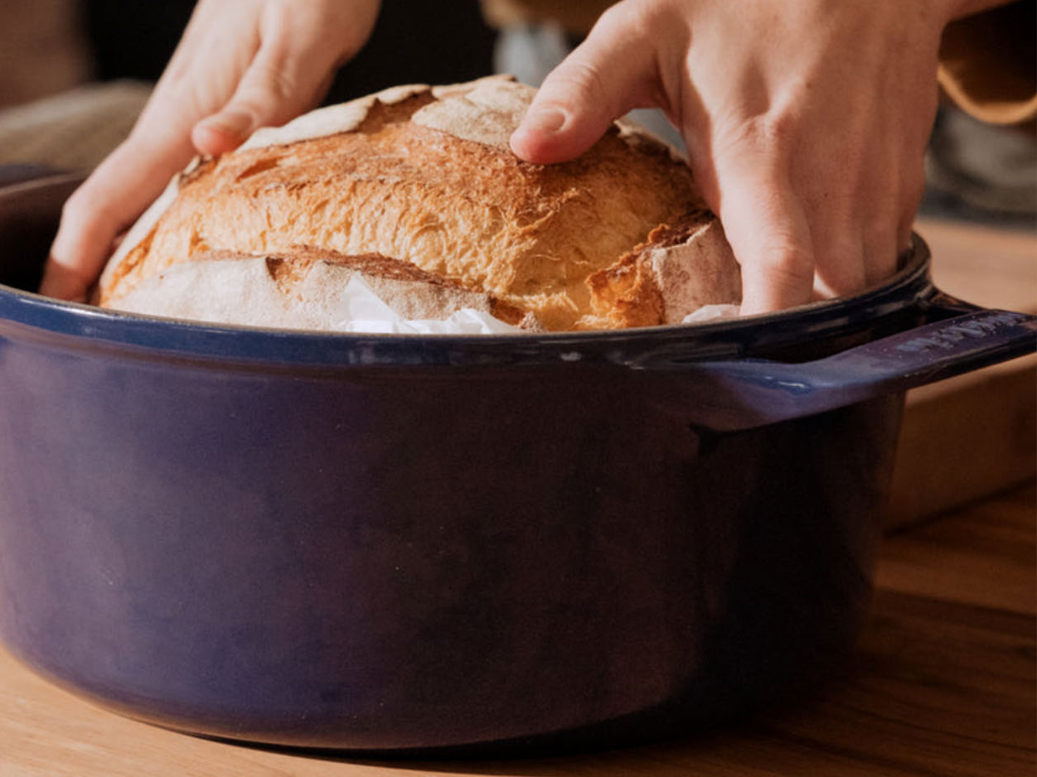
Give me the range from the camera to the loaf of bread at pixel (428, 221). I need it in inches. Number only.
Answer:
24.9
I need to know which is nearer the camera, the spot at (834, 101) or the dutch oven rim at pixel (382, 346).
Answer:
dutch oven rim at pixel (382, 346)
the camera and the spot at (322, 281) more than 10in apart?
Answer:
yes
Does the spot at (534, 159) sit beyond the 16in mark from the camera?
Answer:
yes
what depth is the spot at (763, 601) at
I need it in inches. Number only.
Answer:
23.2
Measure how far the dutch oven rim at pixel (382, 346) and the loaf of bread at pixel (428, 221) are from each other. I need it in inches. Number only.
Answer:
4.4
